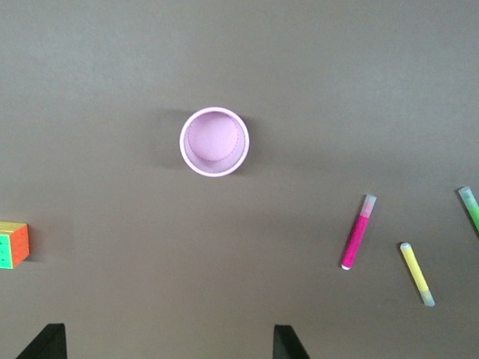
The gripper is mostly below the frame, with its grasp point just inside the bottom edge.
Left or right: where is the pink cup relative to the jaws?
Right.
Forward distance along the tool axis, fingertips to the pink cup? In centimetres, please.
39.8 cm.
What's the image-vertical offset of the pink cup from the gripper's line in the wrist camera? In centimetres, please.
13.9 cm up.
